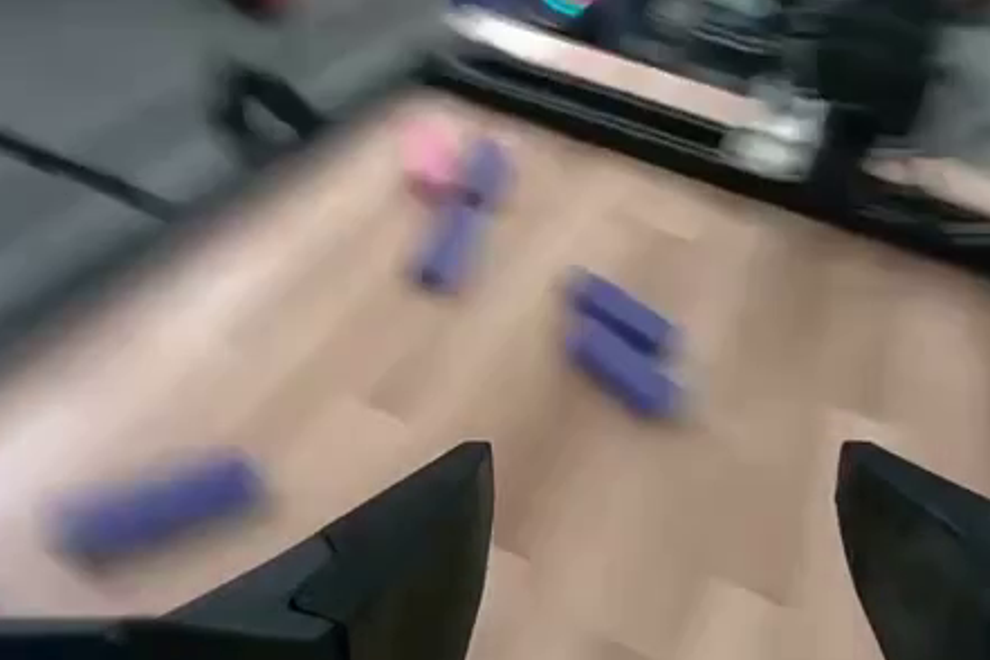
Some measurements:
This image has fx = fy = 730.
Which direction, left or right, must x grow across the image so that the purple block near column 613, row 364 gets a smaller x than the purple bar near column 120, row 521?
left
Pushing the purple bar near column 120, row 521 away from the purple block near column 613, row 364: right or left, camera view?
left
